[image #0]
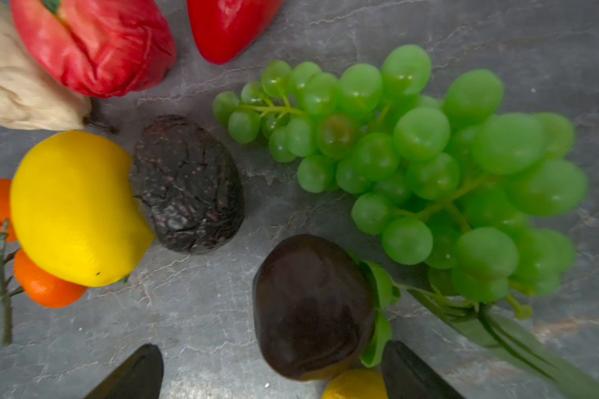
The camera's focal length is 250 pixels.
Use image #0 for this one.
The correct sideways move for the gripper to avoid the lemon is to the right.
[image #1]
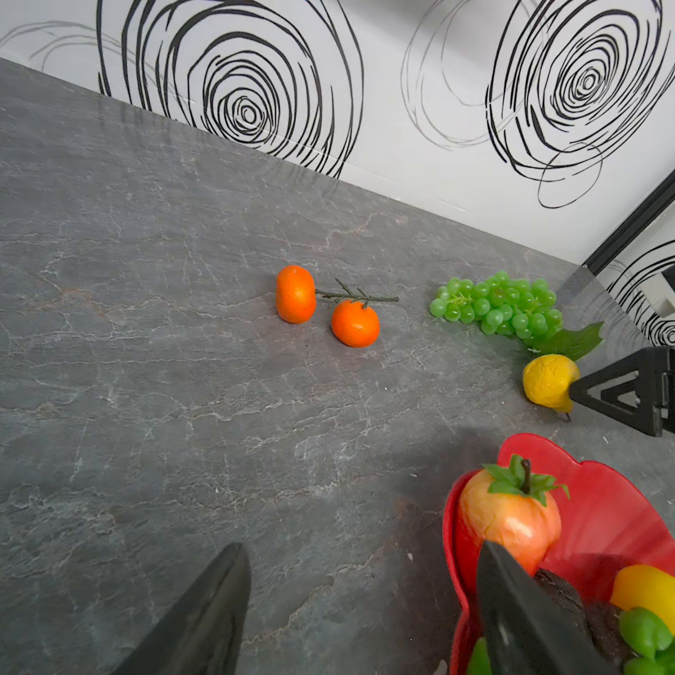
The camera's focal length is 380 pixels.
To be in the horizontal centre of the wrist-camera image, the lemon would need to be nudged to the left.
